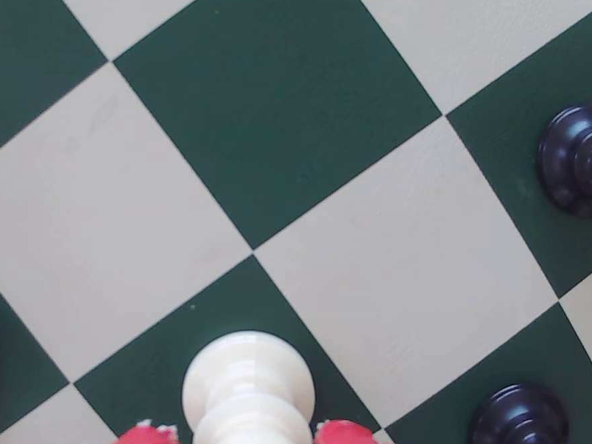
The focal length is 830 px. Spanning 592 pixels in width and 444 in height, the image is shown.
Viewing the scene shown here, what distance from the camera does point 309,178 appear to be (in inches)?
5.11

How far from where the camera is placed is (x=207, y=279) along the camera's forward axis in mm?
131

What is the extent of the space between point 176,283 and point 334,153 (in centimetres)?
3.2

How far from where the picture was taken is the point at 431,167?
13.1 centimetres

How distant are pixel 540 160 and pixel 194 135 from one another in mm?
56

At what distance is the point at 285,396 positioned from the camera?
0.12 metres

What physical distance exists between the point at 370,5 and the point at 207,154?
0.04 meters

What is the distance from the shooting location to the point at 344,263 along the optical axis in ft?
0.43

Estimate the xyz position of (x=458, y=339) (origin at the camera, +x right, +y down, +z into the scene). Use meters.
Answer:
(0.027, 0.019, 0.135)

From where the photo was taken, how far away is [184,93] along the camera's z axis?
126 mm

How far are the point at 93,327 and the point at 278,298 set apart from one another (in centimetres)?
3.0

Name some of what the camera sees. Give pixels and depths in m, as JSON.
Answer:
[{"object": "cream bishop", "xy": [245, 432], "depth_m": 0.105}]

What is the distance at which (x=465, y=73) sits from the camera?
129 millimetres

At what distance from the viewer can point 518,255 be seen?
134 millimetres

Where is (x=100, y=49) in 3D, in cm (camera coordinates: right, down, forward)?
(-3.0, -2.8, 12.5)
